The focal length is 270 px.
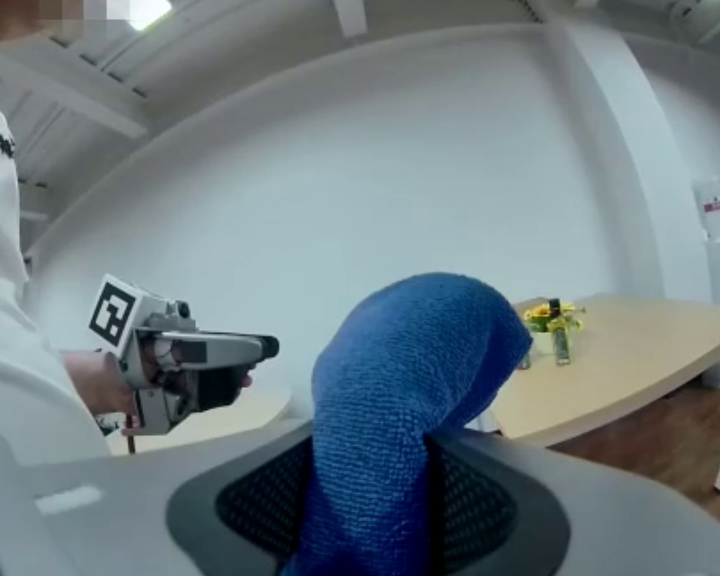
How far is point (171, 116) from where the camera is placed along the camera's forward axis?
5.372 feet

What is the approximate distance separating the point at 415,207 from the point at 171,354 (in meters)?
1.414

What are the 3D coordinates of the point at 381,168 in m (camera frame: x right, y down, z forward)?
(0.120, -0.692, 1.468)

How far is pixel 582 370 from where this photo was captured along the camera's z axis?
0.600 metres

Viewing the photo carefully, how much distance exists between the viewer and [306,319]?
1.563 meters

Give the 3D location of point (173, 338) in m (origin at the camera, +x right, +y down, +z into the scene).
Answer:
(-0.171, 0.046, 0.217)

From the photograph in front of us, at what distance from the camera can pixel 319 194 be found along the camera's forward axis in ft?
5.017

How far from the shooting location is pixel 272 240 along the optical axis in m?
1.582

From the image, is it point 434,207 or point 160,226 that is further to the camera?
point 160,226

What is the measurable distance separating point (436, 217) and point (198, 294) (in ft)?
5.267

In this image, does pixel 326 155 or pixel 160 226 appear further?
pixel 160 226

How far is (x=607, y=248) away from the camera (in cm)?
125.7

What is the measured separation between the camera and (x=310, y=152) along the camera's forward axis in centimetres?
153.0

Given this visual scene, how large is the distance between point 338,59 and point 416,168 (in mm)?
964

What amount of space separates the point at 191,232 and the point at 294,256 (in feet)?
2.676

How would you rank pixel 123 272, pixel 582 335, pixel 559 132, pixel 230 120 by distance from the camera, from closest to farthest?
1. pixel 582 335
2. pixel 559 132
3. pixel 230 120
4. pixel 123 272

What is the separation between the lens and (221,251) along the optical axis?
64.67 inches

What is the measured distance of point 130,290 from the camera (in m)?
0.214

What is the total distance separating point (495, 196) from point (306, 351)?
4.645 ft

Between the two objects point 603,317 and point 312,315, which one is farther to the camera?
point 312,315

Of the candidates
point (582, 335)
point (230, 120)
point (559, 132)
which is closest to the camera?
point (582, 335)

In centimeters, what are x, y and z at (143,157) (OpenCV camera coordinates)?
(-178.9, -107.6, 175.2)

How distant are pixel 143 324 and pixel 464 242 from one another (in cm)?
145.3
